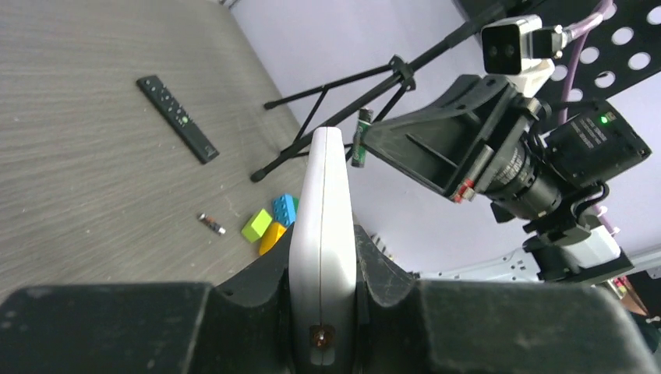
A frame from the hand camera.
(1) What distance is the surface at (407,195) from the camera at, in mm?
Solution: 858 millimetres
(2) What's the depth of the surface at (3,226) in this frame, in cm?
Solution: 29.1 centimetres
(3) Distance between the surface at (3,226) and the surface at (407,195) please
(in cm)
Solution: 74.3 centimetres
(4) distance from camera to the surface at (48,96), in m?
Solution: 0.375 metres
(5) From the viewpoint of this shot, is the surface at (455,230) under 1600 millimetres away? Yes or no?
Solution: yes
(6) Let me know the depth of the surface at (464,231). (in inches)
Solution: 33.2 inches
